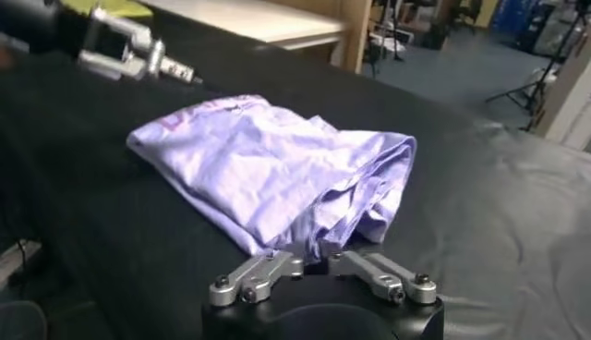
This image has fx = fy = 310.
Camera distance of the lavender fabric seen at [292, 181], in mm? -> about 285 mm
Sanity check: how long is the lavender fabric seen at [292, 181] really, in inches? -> about 11.3 in
